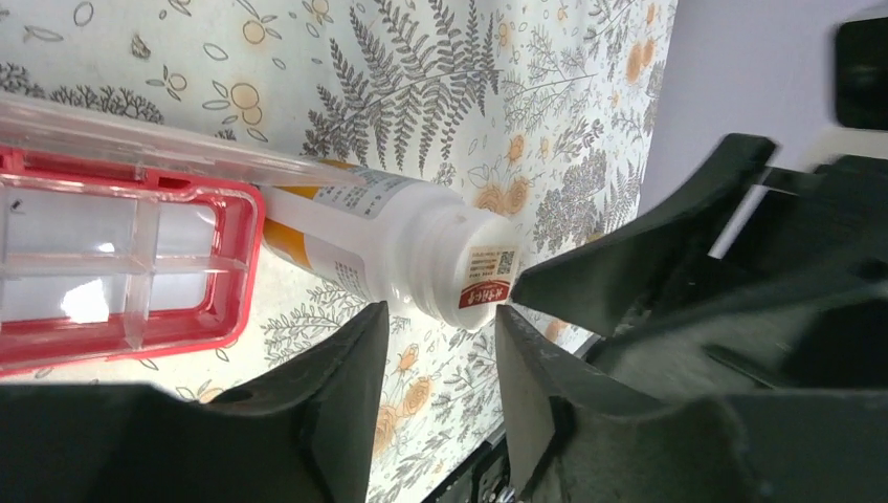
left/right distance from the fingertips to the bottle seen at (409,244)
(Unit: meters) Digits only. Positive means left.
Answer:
0.009
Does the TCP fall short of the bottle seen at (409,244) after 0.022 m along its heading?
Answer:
no
